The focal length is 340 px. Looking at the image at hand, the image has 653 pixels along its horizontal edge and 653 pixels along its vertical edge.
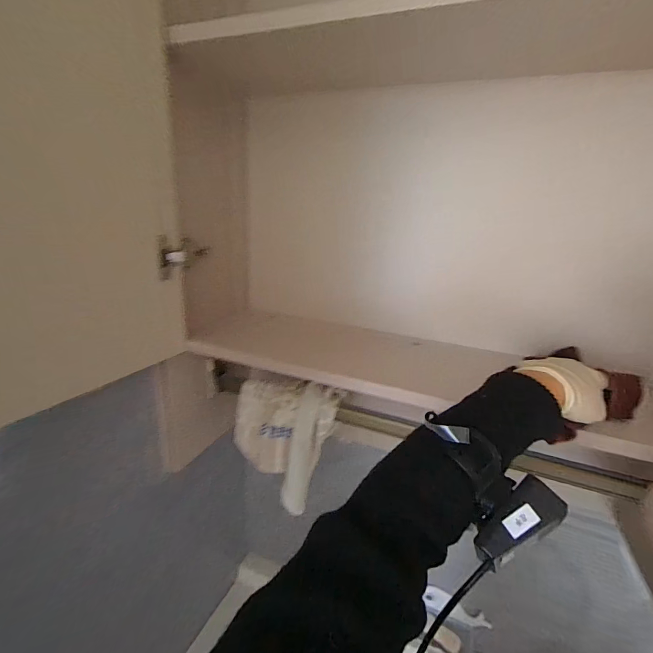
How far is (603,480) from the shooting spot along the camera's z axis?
1.255 ft

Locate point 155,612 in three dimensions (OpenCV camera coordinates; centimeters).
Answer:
(-36.1, 60.3, 72.8)

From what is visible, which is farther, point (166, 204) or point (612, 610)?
point (612, 610)

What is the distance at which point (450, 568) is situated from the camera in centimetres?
78.8

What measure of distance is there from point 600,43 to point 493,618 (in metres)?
1.06

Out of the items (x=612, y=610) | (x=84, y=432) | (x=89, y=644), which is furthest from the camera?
(x=612, y=610)

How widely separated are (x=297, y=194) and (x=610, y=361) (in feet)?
1.95

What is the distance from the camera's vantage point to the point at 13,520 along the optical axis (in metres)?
0.41

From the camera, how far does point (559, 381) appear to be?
1.054ft

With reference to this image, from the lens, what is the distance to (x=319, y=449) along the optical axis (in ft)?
1.95

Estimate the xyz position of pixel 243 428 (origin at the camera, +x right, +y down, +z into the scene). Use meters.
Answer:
(-0.155, 0.191, 0.643)

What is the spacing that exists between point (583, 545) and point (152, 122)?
1141 mm

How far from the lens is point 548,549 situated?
0.79 meters

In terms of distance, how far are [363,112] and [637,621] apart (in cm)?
109.2

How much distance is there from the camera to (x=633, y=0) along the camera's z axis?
0.42m

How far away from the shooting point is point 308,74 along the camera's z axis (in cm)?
53.9

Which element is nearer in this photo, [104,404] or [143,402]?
[104,404]

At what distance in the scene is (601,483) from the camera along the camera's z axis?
15.11 inches

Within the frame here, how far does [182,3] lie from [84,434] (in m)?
0.57

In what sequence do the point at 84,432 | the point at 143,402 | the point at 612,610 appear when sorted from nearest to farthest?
the point at 84,432, the point at 143,402, the point at 612,610

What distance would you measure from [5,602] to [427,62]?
966mm

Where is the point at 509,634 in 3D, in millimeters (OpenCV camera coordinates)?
(392, 661, 741)

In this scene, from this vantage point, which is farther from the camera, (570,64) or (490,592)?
(490,592)
